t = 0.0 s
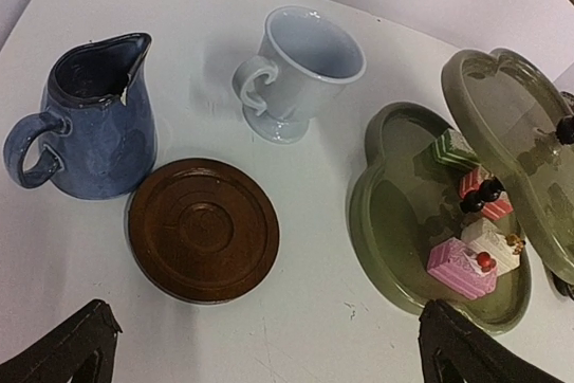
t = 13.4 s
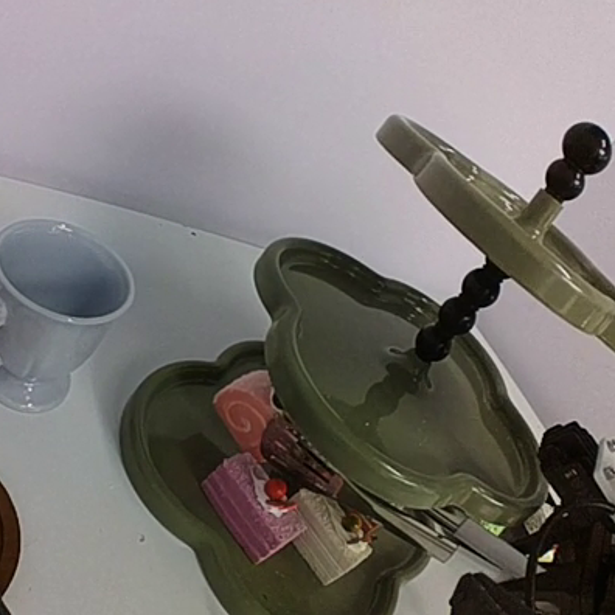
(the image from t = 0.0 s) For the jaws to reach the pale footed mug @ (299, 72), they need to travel 2.0 cm to the right, 2.4 cm up and 18.2 cm forward.
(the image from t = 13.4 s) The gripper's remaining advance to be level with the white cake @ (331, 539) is 18.2 cm.
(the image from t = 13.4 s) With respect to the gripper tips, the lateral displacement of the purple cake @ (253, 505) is 1.4 cm to the right.
